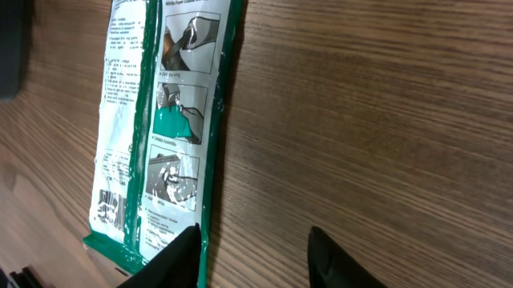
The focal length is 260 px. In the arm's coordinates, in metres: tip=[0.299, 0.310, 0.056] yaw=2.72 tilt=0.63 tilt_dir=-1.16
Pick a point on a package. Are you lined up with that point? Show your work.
Package: at (171, 36)
Going straight down, the gripper lands at: (307, 199)
Gap right in the image ≈ -0.095 m
Gap up in the image ≈ 0.110 m
Image right, in the arm's axes = (cos(yaw), sin(yaw)) = (cos(2.72), sin(2.72)) = (-0.912, 0.409)
Image up, in the arm's axes = (-sin(yaw), cos(yaw)) = (-0.409, -0.912)
Move = gap right × image right + gap up × image up = -0.095 × (-0.912, 0.409) + 0.110 × (-0.409, -0.912) = (0.042, -0.139) m
Target = tip + move = (0.299, 0.310) + (0.042, -0.139) = (0.341, 0.171) m
Distance to move = √(0.042² + (-0.139)²) = 0.145 m
Lined up (within 0.02 m)? 0.145 ≥ 0.02, so no
